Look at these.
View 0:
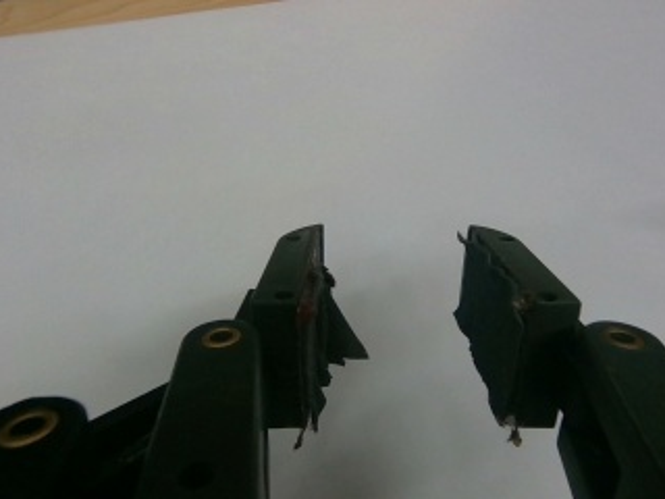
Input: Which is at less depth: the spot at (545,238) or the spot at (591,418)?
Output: the spot at (591,418)
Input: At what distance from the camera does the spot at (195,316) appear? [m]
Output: 0.157m
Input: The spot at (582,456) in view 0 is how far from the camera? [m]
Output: 0.065m
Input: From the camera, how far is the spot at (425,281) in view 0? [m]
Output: 0.165m
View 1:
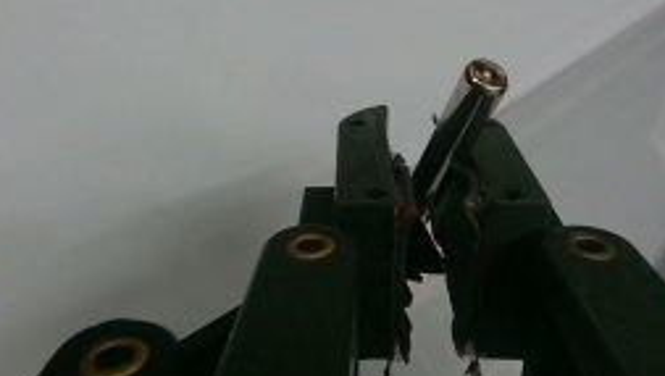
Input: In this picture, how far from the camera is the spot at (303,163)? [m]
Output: 0.154m
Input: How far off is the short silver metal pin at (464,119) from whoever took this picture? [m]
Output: 0.082m
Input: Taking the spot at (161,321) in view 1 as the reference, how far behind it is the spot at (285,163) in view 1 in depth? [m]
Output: 0.028m
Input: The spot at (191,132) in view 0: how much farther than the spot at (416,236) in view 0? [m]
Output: 0.032m
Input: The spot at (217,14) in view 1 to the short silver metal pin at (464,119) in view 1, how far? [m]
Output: 0.115m
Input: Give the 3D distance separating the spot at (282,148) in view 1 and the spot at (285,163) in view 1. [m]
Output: 0.005m
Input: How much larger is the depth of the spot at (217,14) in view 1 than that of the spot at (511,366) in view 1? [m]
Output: 0.047m
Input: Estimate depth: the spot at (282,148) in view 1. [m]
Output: 0.155m
